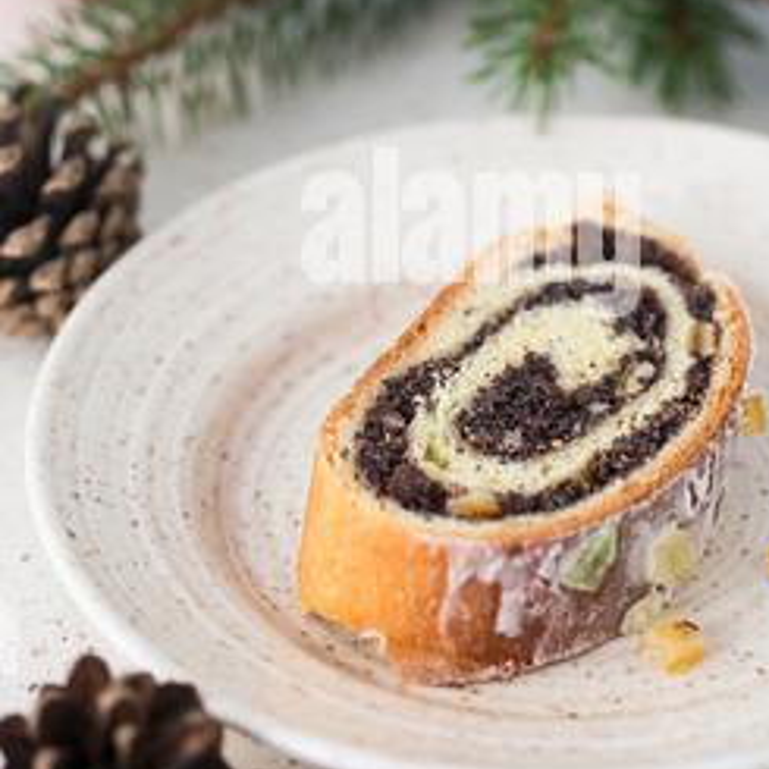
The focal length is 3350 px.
### Tell me how far into the scene the slice of poppy seed roll cake at (532, 456) sits, measured from the camera.
A: 128 centimetres
B: 264 centimetres
C: 62 centimetres
D: 545 centimetres
C

### Tell me how far into the scene the point at (597, 412) sits, measured from the camera.
A: 43 centimetres
B: 63 centimetres
C: 30 centimetres
B

### Tell me how far into the scene the point at (597, 503) sits, measured from the camera.
A: 60 centimetres
B: 38 centimetres
C: 96 centimetres
A

### Tell me how far into the scene the point at (258, 227) sits, measured from the camera.
A: 31 centimetres
B: 46 centimetres
C: 69 centimetres
C

### Tell me how far into the scene the point at (481, 679) sits, measured from the camera.
A: 59 centimetres
B: 121 centimetres
A

### Between the point at (258, 227) and the slice of poppy seed roll cake at (532, 456), what's the distance?
A: 6 centimetres
B: 3 centimetres
C: 18 centimetres
D: 10 centimetres
D

### I need the actual distance from the point at (597, 503) to the point at (597, 412), not the on-screen one.
A: 2 centimetres
B: 3 centimetres
B

